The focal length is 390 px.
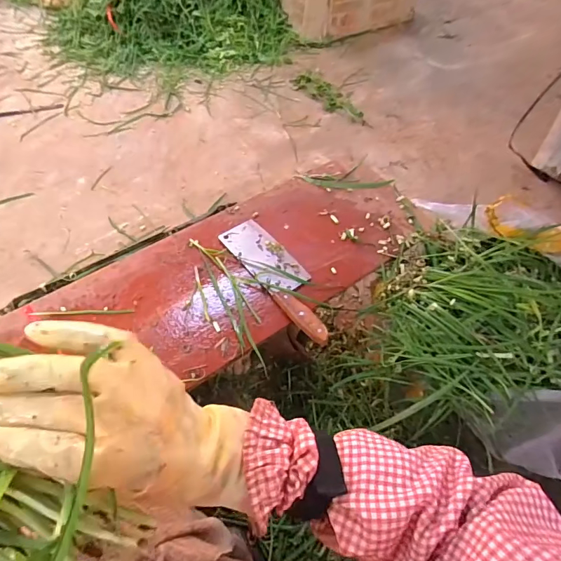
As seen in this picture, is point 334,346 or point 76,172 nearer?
point 334,346

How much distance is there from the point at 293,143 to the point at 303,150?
0.06 meters

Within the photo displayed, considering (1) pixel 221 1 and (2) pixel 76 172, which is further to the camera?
(1) pixel 221 1

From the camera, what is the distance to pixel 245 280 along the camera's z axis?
0.68 meters

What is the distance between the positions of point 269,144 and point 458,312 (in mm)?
1107

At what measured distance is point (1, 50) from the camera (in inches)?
73.70

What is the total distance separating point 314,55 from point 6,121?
4.686ft

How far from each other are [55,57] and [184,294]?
1838mm

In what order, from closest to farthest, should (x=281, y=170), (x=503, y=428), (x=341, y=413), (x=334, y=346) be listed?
1. (x=503, y=428)
2. (x=341, y=413)
3. (x=334, y=346)
4. (x=281, y=170)

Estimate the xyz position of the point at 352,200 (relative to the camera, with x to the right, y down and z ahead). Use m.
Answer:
(0.149, -0.167, 0.819)

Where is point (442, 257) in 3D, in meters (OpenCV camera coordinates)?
(0.312, -0.045, 0.757)

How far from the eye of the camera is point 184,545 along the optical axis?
0.41 metres

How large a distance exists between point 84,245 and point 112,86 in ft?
3.07

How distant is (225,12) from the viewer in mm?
1930

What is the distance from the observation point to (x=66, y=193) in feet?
4.33

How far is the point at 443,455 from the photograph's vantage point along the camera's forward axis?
0.31 m

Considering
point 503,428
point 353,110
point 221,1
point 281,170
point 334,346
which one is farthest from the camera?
point 221,1

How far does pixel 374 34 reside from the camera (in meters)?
2.23

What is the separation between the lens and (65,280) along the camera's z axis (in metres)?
0.71

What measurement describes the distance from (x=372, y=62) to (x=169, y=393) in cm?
214.1

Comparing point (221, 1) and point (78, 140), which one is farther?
point (221, 1)

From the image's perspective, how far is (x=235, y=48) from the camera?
1912 mm

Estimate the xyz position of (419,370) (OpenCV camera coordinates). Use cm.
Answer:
(23.6, 15.3, 66.9)
